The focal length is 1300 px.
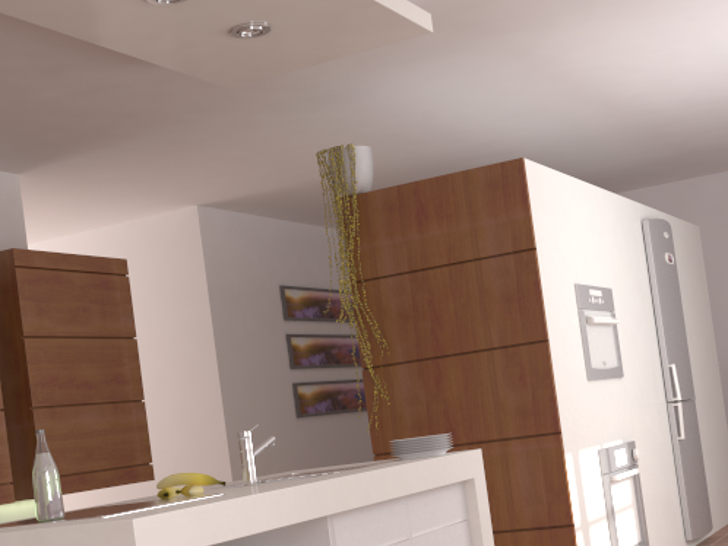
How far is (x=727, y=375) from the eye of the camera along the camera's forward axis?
9832mm

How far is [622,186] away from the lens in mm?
9968

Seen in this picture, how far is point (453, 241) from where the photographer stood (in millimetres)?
5782

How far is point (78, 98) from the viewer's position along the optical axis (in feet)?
18.6

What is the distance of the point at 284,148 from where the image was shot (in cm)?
714

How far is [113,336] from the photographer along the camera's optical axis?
6772mm

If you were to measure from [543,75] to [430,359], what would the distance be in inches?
60.5

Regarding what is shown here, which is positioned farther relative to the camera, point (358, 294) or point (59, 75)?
point (358, 294)

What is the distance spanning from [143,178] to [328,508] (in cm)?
415

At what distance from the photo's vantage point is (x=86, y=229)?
8.78 m

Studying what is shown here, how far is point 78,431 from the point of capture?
637 centimetres

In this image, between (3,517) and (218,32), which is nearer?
(218,32)

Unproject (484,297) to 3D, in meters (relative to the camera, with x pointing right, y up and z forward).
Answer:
(0.53, -0.11, 5.70)

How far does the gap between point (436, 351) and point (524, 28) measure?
1.43 meters

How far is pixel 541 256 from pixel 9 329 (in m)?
2.55

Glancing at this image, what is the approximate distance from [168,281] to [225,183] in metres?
0.98

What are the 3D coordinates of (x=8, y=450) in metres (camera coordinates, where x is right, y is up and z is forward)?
(-1.64, -0.81, 5.90)

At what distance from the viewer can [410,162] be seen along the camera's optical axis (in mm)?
7998

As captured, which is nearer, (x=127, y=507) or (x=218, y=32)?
(x=127, y=507)

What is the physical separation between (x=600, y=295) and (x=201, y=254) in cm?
300

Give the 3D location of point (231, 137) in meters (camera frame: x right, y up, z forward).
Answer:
(-0.68, 0.69, 6.74)

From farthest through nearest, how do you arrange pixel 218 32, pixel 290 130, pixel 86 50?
pixel 290 130, pixel 86 50, pixel 218 32

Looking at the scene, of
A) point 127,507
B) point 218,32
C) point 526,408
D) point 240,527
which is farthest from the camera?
point 526,408
